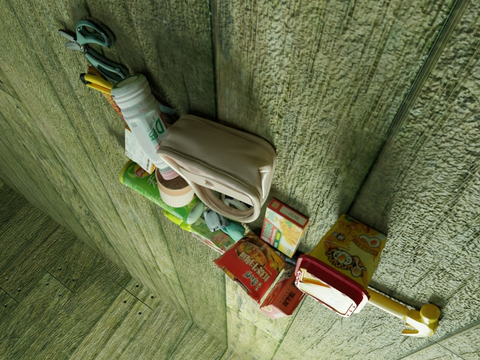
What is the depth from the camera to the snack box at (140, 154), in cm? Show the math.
Edge pixels: (124, 130), (152, 172)
True size across the line of sight ~ 10.8 cm
Apparent size = sqrt((152 - 124)**2 + (172 - 130)**2) = 50 px
Focal length ~ 460 px
Distance from the camera = focal length * true size / apparent size = 460 * 10.8 / 50 = 99.4 cm
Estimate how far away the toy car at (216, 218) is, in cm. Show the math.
Edge pixels: (209, 208), (221, 229)
True size across the line of sight ~ 5.6 cm
Apparent size = sqrt((221 - 209)**2 + (229 - 208)**2) = 24 px
Distance from the camera = focal length * true size / apparent size = 460 * 5.6 / 24 = 107.3 cm
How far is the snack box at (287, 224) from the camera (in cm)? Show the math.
Edge pixels: (265, 211), (304, 234)
True size across the line of sight ~ 8.8 cm
Apparent size = sqrt((304 - 265)**2 + (234 - 211)**2) = 45 px
Distance from the camera = focal length * true size / apparent size = 460 * 8.8 / 45 = 90.0 cm
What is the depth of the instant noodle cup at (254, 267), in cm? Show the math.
Edge pixels: (214, 259), (260, 302)
True size across the line of sight ~ 14.0 cm
Apparent size = sqrt((260 - 214)**2 + (302 - 259)**2) = 63 px
Distance from the camera = focal length * true size / apparent size = 460 * 14.0 / 63 = 102.2 cm
